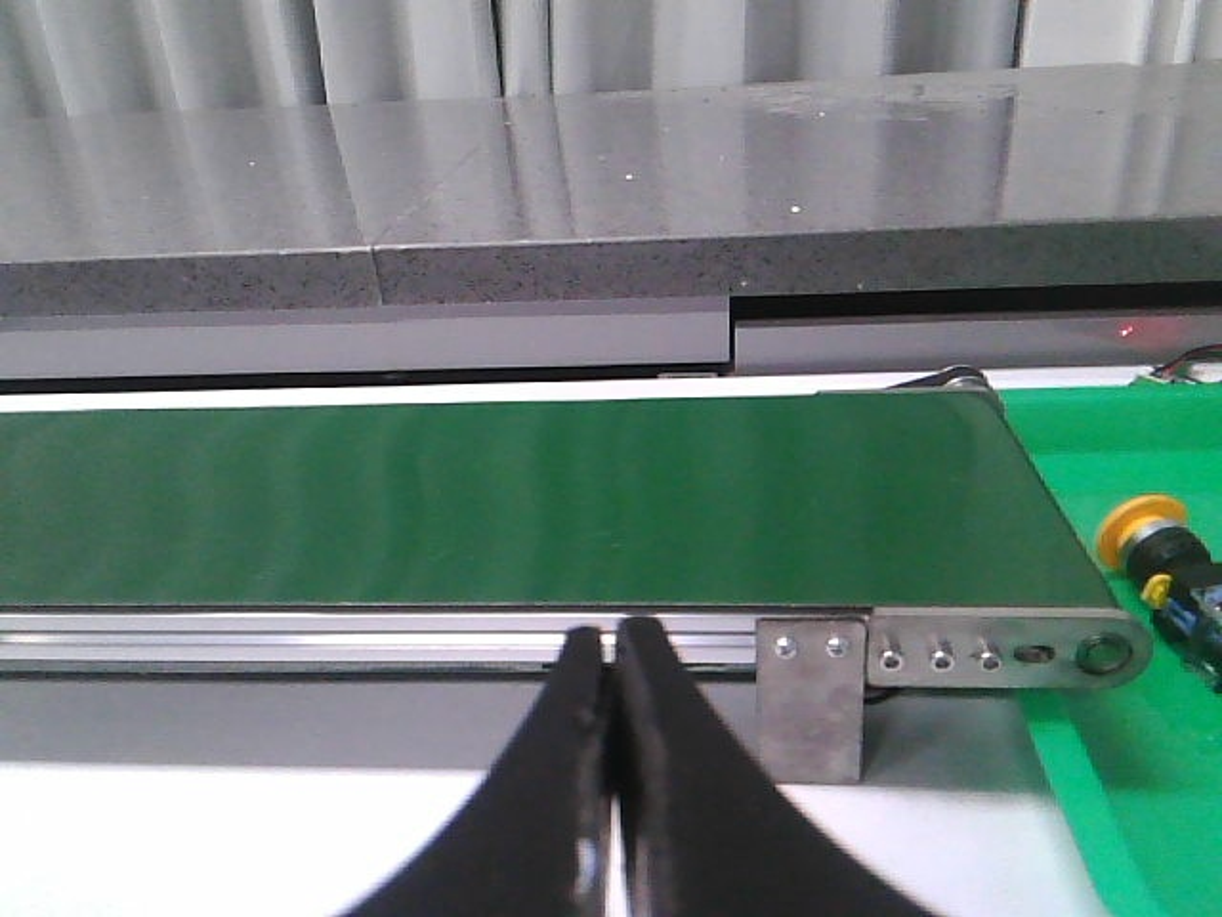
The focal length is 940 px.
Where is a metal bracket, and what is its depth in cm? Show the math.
Location: (808, 658)
Opposite edges: (757, 699), (862, 699)
Apparent size = 862 - 757 = 105 px
True size ~ 3.3 cm
Distance from the camera = focal length * true size / apparent size = 940 * 3.3 / 105 = 29.5 cm
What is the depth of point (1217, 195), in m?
0.565
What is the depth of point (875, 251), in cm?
55.4
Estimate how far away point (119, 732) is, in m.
0.362
